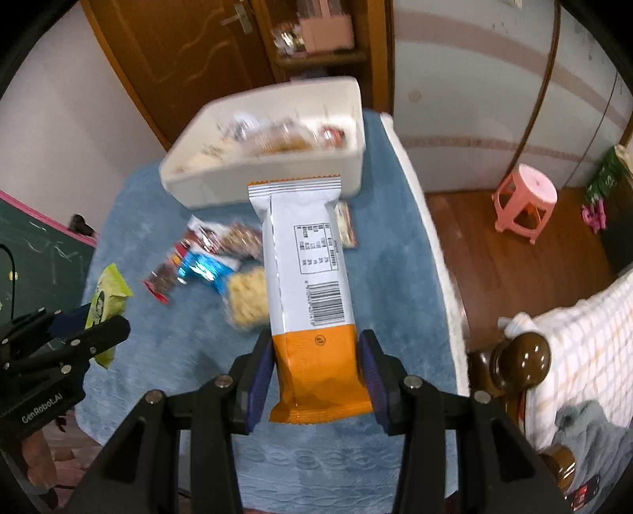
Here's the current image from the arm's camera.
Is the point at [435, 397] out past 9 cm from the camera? No
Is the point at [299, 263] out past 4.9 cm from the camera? Yes
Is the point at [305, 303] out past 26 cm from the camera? No
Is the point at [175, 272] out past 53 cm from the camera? No
